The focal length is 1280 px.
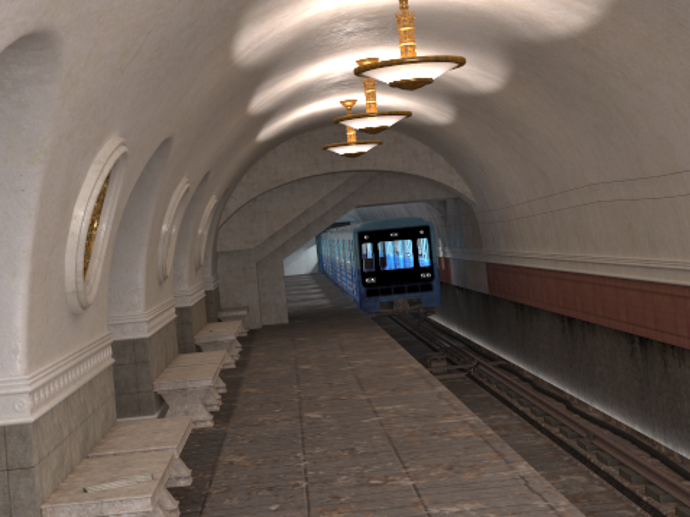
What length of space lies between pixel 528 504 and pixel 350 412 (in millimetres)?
5111

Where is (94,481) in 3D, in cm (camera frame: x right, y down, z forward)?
(-149, 132, 777)

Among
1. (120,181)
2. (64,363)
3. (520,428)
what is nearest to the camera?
(64,363)

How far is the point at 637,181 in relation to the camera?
46.6ft

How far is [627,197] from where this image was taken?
14.9m

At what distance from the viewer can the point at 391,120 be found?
1594 cm

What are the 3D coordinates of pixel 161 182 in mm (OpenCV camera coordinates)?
(-1810, -750, 12630)

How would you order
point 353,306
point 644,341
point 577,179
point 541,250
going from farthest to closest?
point 353,306
point 541,250
point 577,179
point 644,341

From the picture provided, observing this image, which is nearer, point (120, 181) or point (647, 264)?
point (120, 181)

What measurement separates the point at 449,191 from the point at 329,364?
10658 mm

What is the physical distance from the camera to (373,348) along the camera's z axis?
20.2 m

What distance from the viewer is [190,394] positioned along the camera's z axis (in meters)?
13.2

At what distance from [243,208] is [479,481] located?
58.3ft

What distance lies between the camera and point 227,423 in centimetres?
1334

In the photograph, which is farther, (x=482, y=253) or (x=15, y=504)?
(x=482, y=253)

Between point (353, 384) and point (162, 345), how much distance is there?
2.51m

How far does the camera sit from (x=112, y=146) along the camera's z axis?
8.42 meters

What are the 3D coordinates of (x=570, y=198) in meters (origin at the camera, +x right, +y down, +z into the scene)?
(3.12, -0.83, 17.69)

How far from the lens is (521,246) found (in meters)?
22.4

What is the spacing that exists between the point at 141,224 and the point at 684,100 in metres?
5.42

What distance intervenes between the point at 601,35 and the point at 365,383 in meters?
5.86

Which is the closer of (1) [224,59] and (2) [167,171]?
(1) [224,59]

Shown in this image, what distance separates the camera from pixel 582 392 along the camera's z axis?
63.5ft
